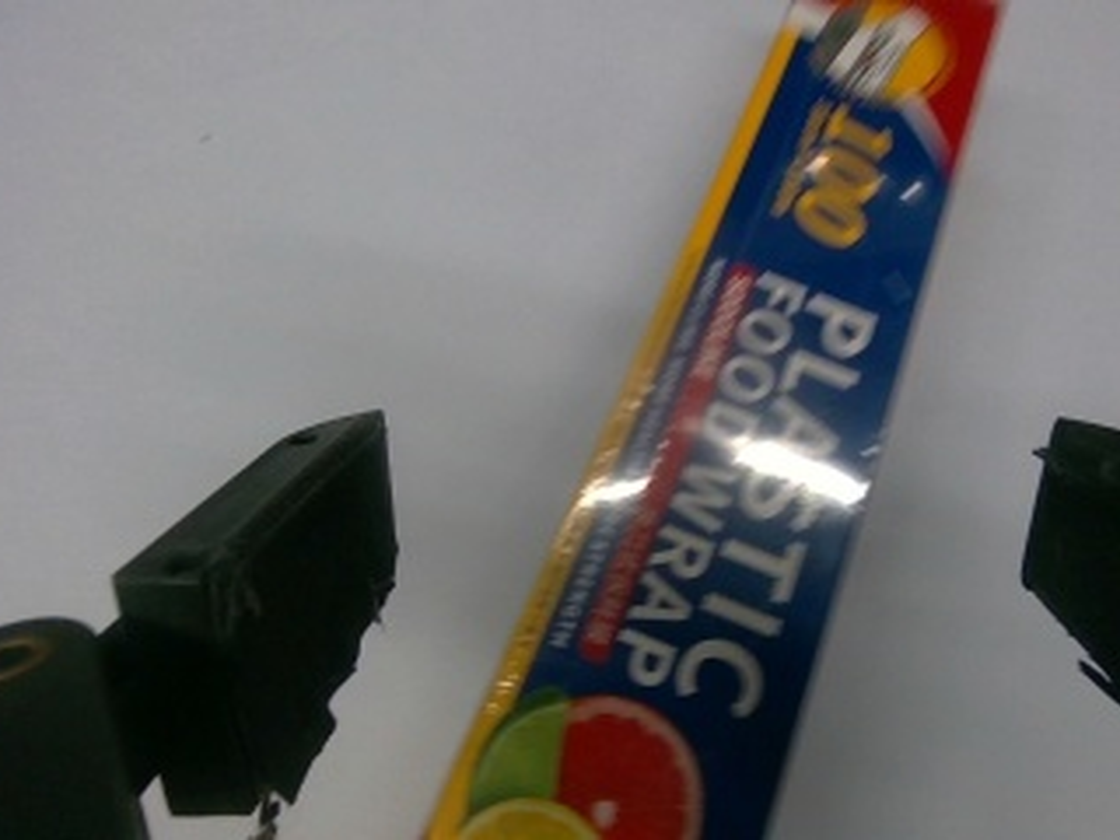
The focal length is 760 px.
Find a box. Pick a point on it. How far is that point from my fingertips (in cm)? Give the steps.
Where the fingertips would meet: at (692, 463), depth ≈ 11.2 cm
Box: at (750, 470), depth ≈ 15.0 cm
Ahead = object depth - fingertip depth = 15.0 - 11.2 = 3.8 cm
Right of the fingertips ≈ 1.4 cm
Down from the fingertips ≈ 0.4 cm
Straight-line distance = √(ahead² + right² + down²) = √(3.8² + 1.4² + 0.4²) = 4.1 cm
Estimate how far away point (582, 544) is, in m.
0.14
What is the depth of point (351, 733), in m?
0.17
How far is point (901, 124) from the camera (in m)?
0.19
